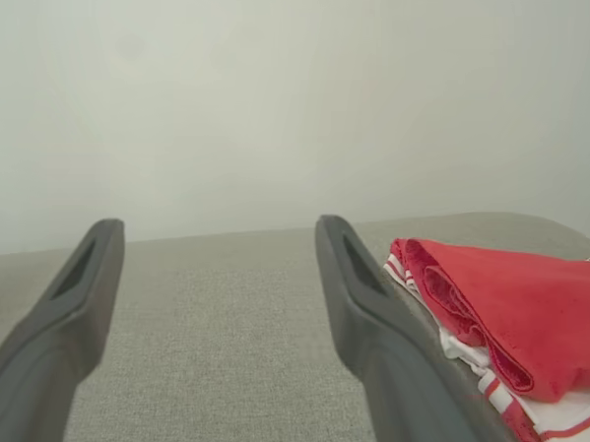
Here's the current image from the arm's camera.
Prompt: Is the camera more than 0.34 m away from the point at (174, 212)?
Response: Yes.

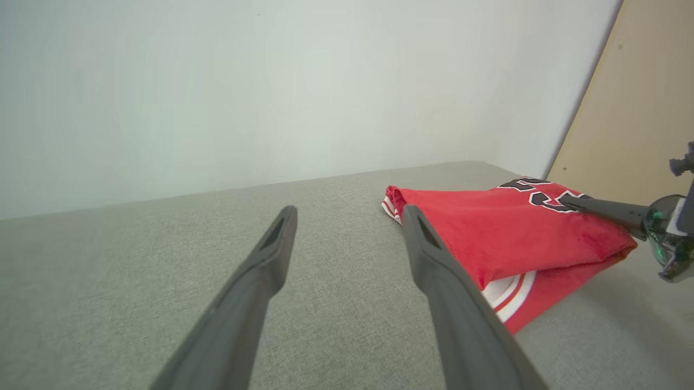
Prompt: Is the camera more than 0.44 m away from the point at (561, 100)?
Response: Yes.

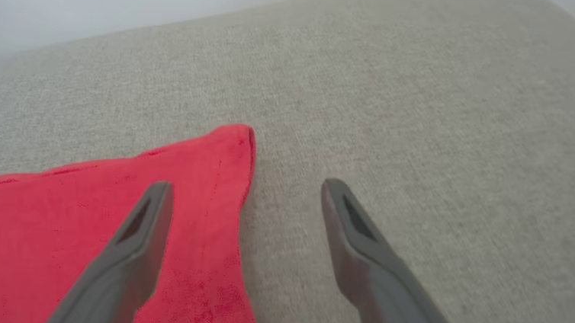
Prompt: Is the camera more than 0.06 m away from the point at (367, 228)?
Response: Yes.

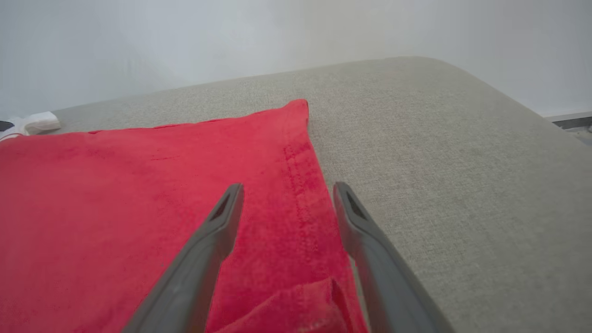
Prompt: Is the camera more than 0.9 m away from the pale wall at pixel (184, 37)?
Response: No.

